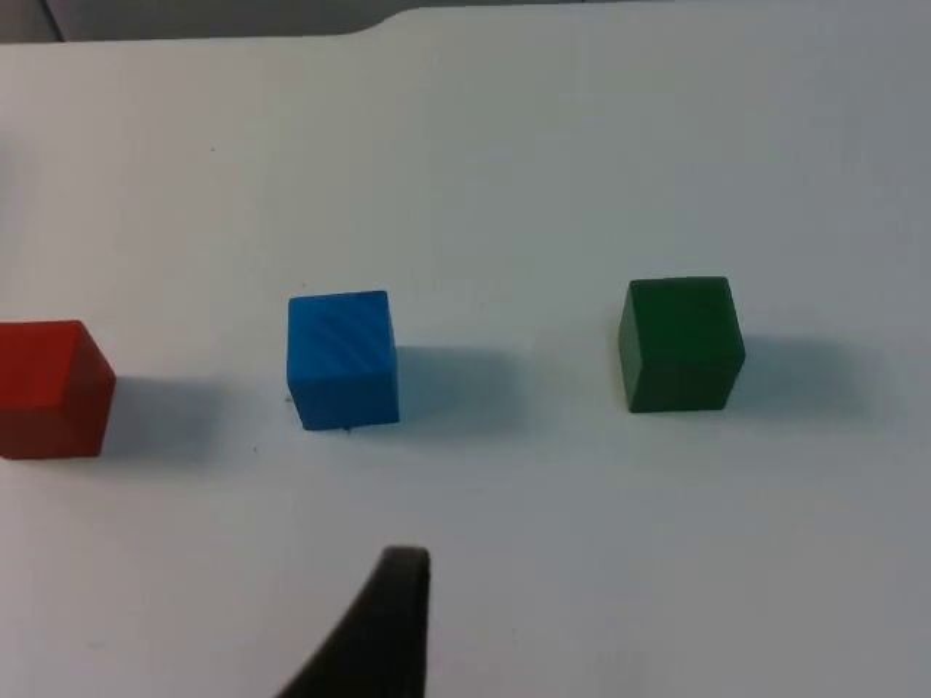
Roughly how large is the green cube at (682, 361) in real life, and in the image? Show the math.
True span ≈ 6.7 cm
Edge pixels: (679, 278), (684, 410)
Span in the image = √((684 - 679)² + (410 - 278)²) = 132 px
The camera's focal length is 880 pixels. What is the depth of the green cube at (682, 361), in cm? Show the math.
Depth = focal length · true span / span in the image = 880 · 6.7 / 132 = 44.7 cm
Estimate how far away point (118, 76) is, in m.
0.616
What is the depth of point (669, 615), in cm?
39.7
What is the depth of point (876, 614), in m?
0.395
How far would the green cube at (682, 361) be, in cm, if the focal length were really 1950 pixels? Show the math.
Depth = focal length · true span / span in the image = 1950 · 6.7 / 132 = 99.0 cm
